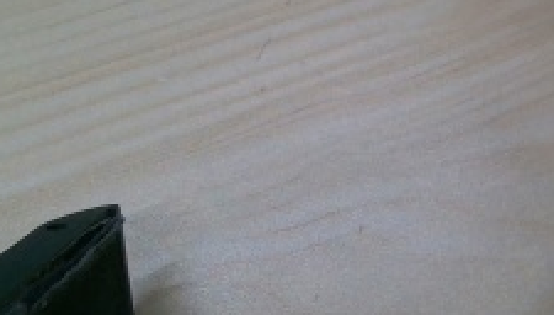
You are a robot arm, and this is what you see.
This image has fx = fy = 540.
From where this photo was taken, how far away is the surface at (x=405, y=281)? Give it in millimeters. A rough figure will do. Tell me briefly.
100 millimetres or so.
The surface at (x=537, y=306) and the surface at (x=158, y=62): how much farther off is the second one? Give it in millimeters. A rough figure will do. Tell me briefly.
39 millimetres.
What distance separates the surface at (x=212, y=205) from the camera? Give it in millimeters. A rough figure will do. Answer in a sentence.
The surface at (x=212, y=205) sits about 112 millimetres away.
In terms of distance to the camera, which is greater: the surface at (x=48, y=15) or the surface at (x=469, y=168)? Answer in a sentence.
The surface at (x=48, y=15) sits farther back.
